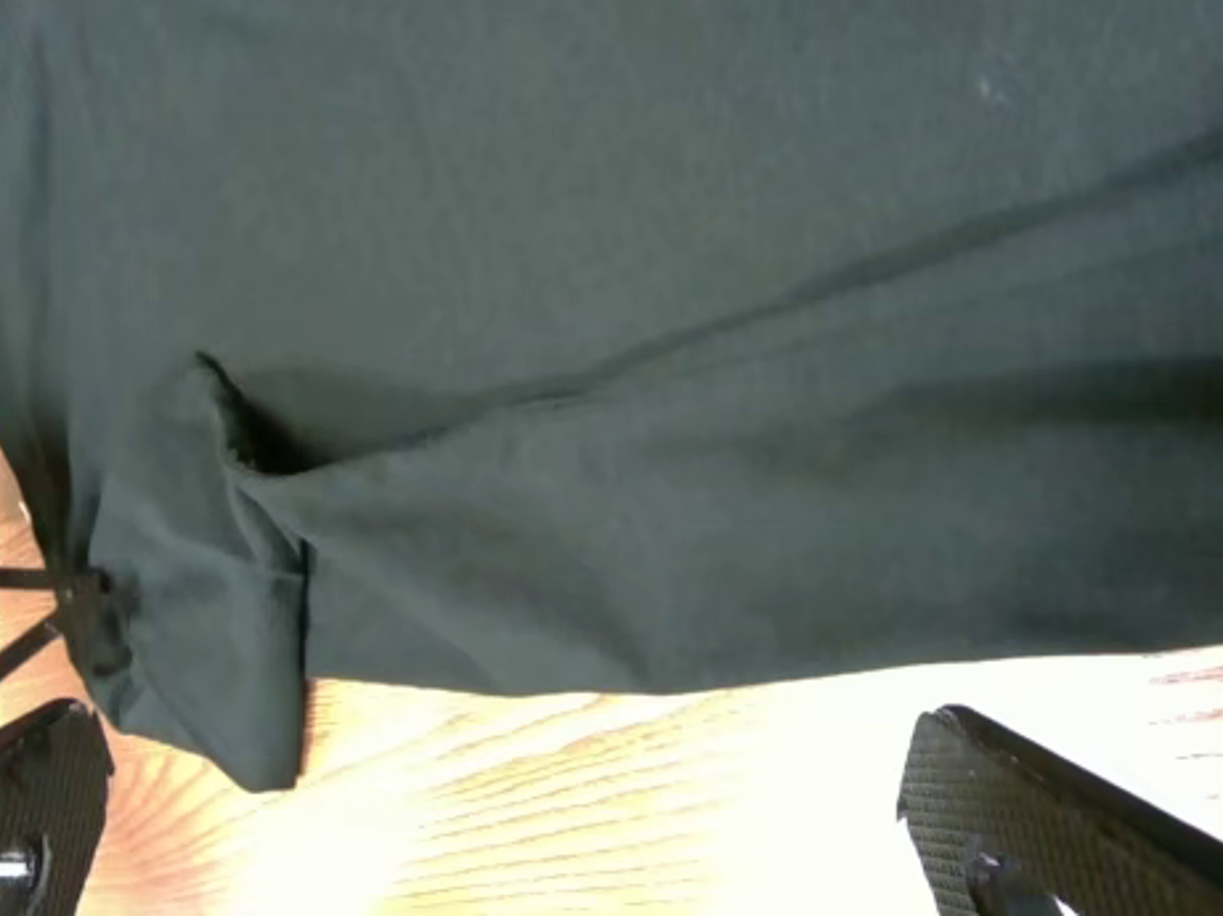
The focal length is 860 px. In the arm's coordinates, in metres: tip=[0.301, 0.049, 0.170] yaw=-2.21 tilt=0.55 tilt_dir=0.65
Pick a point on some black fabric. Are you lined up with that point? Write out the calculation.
Black fabric: at (651, 322)
Where the gripper would land: (831, 409)
Gap right in the image: about -0.056 m
Gap up in the image: about 0.020 m
Image right, in the arm's axes = (cos(yaw), sin(yaw)) = (cos(-2.21), sin(-2.21)) = (-0.597, -0.803)
Image up, in the arm's axes = (-sin(yaw), cos(yaw)) = (0.803, -0.597)
Move = gap right * image right + gap up * image up = -0.056 * (-0.597, -0.803) + 0.020 * (0.803, -0.597) = (0.049, 0.033) m
Target = tip + move = (0.301, 0.049) + (0.049, 0.033) = (0.350, 0.082) m
Distance to move = sqrt(0.049^2 + 0.033^2) = 0.059 m
Lined up (within 0.02 m)? 0.059 >= 0.02, so no
